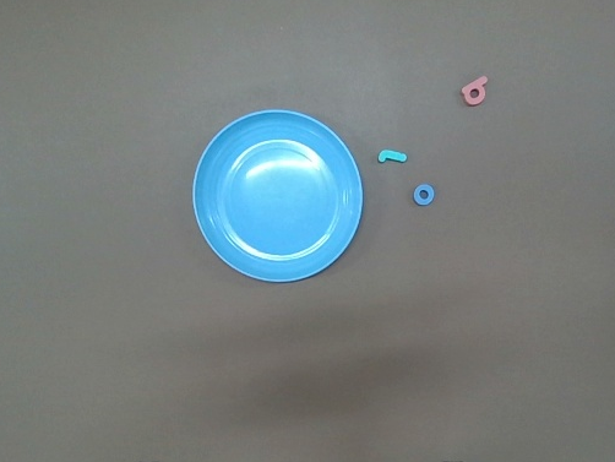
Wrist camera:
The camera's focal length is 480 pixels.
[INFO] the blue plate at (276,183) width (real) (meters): 0.196
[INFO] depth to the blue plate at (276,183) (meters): 0.568
